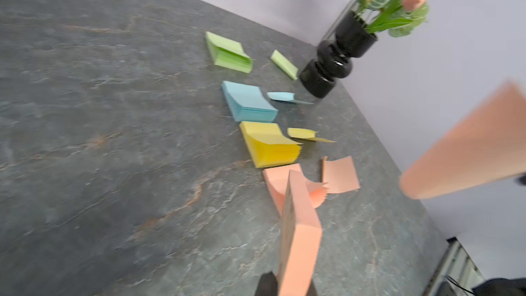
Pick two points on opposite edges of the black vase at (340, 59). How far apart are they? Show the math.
Real span ~ 9.5 cm
Opposite edges: (320, 43), (351, 69)
Span in pixels = sqrt((351 - 320)**2 + (69 - 43)**2) = 40 px
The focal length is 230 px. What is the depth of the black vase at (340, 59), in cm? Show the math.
Distance = focal length * real span / span in pixels = 230 * 9.5 / 40 = 54.6 cm
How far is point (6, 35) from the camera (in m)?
0.246
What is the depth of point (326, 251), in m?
0.342
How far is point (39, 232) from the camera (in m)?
0.181
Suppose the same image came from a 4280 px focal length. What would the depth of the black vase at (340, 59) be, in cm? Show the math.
Distance = focal length * real span / span in pixels = 4280 * 9.5 / 40 = 1016.5 cm
